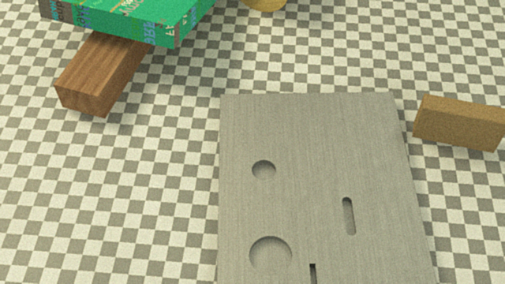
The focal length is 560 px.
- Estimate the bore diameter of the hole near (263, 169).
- 2 cm.
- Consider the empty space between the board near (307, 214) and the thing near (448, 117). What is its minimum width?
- 1 cm.
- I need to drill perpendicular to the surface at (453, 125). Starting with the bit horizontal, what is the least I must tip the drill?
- 0°.
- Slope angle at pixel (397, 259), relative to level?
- 0°.
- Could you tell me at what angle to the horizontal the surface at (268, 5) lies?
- 90°.
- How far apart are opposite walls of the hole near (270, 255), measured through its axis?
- 3 cm.
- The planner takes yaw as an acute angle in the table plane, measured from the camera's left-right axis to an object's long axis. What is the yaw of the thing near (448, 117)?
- 15°.
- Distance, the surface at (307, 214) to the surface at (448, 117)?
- 13 cm.
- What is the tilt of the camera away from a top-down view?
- 37°.
